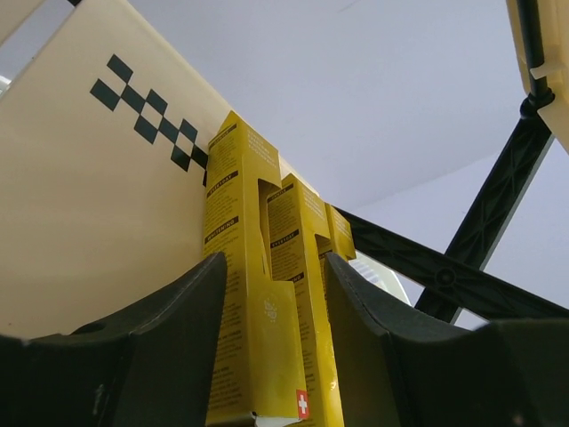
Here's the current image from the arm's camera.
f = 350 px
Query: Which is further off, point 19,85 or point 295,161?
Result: point 295,161
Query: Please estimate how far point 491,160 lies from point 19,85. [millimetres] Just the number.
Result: 847
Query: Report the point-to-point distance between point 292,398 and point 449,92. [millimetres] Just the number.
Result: 546
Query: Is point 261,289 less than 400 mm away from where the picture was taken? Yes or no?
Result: yes
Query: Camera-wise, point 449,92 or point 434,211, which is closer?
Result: point 449,92
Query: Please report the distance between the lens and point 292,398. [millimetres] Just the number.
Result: 137
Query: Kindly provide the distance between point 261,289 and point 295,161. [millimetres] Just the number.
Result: 509
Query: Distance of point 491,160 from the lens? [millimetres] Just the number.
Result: 765
